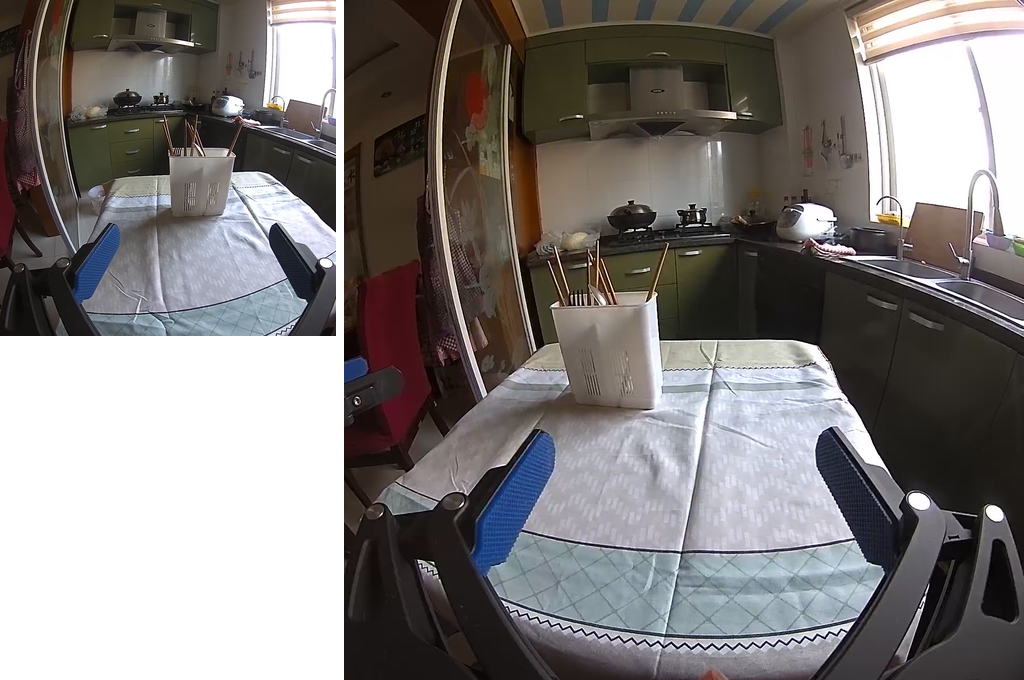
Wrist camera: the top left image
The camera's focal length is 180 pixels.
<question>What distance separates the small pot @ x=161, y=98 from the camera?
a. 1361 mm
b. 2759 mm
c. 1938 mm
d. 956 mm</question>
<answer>c</answer>
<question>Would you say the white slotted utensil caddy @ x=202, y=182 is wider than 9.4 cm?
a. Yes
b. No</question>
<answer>a</answer>
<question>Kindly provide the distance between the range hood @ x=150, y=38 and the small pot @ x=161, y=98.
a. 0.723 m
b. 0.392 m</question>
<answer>a</answer>
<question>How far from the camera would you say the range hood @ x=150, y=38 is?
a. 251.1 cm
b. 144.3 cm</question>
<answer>b</answer>
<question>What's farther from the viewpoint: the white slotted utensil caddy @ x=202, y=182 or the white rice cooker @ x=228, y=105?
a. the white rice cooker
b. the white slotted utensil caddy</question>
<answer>a</answer>
